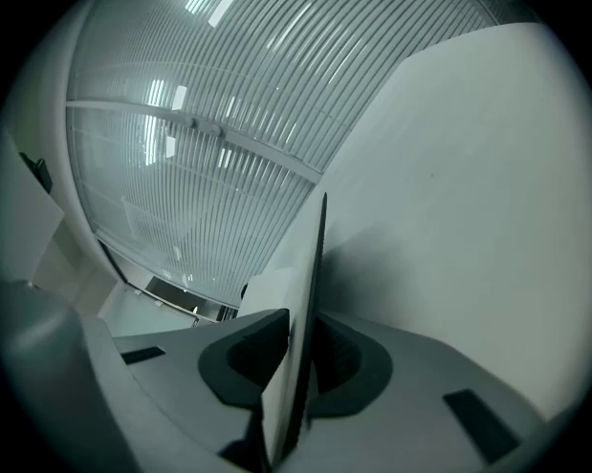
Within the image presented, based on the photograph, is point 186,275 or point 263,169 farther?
point 186,275

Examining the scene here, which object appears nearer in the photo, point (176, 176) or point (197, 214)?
point (176, 176)

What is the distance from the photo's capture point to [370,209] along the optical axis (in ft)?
0.532

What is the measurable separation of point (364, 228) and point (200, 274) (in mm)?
983

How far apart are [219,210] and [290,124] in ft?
1.371

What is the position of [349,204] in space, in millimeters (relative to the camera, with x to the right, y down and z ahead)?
(83, -49, 212)

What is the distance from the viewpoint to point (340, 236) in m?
0.198

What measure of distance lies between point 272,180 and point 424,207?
17.86 inches

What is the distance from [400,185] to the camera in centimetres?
12.9

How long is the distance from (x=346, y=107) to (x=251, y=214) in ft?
1.616

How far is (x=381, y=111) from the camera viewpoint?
224mm

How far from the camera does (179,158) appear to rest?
0.423 metres

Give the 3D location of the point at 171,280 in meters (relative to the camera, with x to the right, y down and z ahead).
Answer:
(-0.997, 0.356, 0.923)

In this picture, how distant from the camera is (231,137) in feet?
1.159

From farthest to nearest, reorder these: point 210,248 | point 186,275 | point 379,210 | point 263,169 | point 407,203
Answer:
point 186,275 > point 210,248 > point 263,169 > point 379,210 > point 407,203

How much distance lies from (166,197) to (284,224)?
1.865ft

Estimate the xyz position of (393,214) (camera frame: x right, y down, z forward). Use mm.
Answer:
(96, -22, 126)

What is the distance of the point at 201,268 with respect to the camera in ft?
2.558

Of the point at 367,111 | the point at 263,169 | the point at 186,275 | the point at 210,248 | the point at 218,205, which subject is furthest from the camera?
the point at 186,275

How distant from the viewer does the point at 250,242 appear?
637 mm

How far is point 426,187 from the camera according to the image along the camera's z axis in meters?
0.098

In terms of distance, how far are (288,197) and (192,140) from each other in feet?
1.345

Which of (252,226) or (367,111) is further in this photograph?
(252,226)
